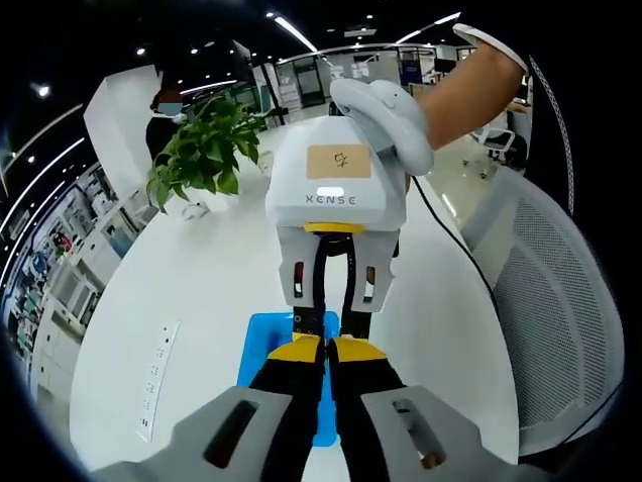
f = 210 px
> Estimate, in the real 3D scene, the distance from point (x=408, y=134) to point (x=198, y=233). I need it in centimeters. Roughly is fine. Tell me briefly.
About 64cm.
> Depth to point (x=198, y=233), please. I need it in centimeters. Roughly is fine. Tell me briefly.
Looks like 57cm.
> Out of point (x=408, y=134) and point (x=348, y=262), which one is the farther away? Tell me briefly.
Point (x=348, y=262) is farther.
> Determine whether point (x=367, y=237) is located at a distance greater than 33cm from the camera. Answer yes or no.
no
